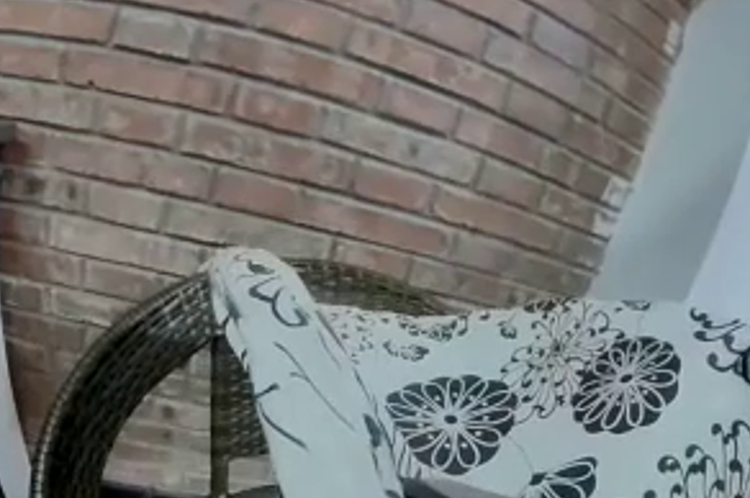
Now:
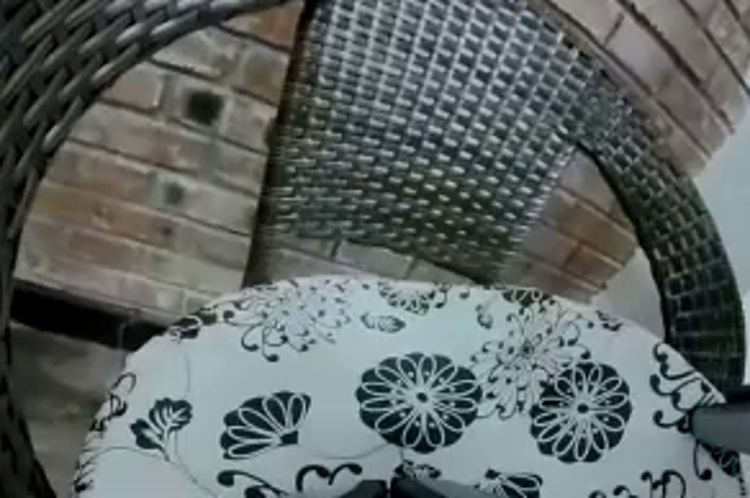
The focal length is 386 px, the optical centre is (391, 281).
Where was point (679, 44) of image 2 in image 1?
[518, 232]
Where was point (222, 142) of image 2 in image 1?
[193, 378]
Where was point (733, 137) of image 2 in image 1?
[599, 278]
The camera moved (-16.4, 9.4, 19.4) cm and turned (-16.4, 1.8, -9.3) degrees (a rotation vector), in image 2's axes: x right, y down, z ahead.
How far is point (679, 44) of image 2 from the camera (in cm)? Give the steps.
Same point in image 1: (518, 232)
Lens distortion: too large to triangulate
Depth ≈ 39.4 cm
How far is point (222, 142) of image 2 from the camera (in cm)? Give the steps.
Same point in image 1: (193, 378)
Lens distortion: too large to triangulate
Depth ≈ 41.0 cm
